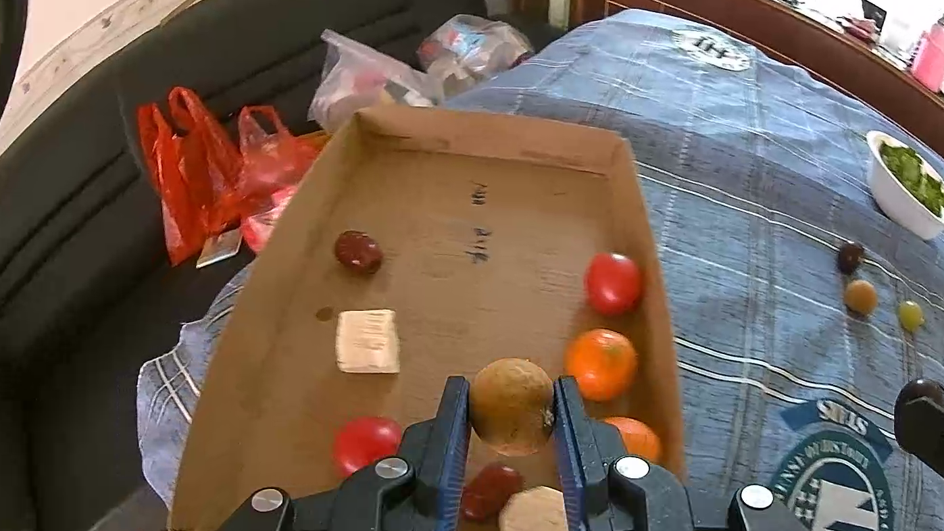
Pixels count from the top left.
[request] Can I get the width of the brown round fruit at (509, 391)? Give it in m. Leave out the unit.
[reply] 0.023
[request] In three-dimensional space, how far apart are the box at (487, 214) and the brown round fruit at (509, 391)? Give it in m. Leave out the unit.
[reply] 0.176
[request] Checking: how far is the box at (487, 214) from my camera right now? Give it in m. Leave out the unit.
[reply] 0.269
